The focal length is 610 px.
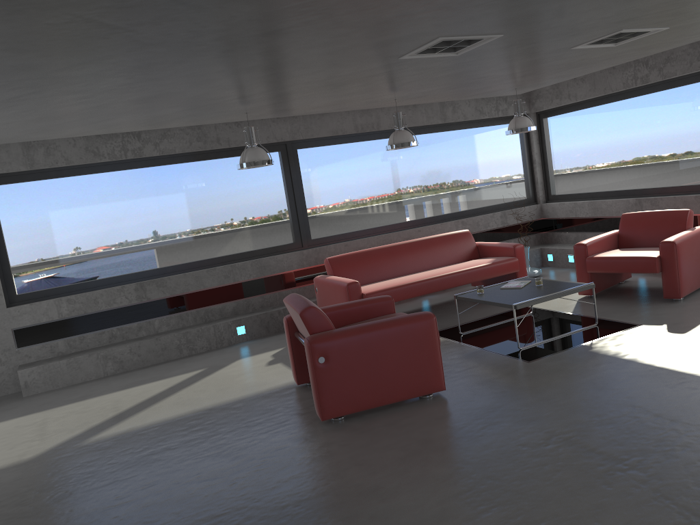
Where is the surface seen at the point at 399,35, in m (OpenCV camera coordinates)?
(0.32, -1.48, 3.95)

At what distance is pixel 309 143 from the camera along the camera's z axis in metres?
8.38

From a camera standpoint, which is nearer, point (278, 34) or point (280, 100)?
point (278, 34)

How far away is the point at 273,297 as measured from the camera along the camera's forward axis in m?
8.16

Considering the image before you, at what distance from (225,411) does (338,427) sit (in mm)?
1225

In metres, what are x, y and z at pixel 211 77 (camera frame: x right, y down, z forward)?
(-0.99, -1.32, 4.33)

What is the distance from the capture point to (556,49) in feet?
17.6

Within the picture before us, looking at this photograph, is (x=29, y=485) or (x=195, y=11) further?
(x=29, y=485)

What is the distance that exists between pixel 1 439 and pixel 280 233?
4147mm

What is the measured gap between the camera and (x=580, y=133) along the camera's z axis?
9.30 m

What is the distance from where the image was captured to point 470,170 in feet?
31.6

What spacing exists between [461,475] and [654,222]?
199 inches

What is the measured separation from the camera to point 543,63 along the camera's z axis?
6.03 metres

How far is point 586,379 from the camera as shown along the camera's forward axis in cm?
465

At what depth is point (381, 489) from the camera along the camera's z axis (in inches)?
136

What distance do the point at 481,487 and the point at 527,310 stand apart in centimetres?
407

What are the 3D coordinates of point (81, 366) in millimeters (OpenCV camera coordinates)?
(-3052, 1186, 6895)

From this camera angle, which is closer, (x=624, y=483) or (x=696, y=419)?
(x=624, y=483)

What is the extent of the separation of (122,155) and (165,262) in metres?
1.40

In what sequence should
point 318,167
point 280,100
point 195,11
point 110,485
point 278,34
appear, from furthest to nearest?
point 318,167 > point 280,100 > point 110,485 > point 278,34 > point 195,11

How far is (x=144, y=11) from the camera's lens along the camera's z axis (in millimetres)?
2740

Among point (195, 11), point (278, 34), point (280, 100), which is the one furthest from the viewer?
point (280, 100)

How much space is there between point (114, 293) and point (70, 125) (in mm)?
2496
